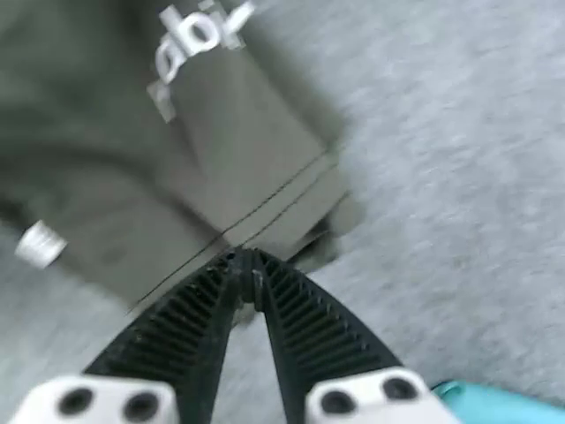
How far from the camera would you say the teal shirt at pixel 463,392 is?
Answer:
24.2 cm.
How far from the camera would you say the point at 327,66 is?
Answer:
19.3 cm.
How far from the camera would you say the point at 265,411 is?
Answer:
25.4 cm.
How far from the camera would you say the point at 28,352 is?
Answer:
22.9 cm.
How far from the camera would you say the point at 101,323 is?
Answer:
22.6 cm.
How far from the camera would you say the point at 14,368 is?
Answer:
23.1 cm.
From the camera, how far is the point at 142,397?
Answer:
7.3 cm.
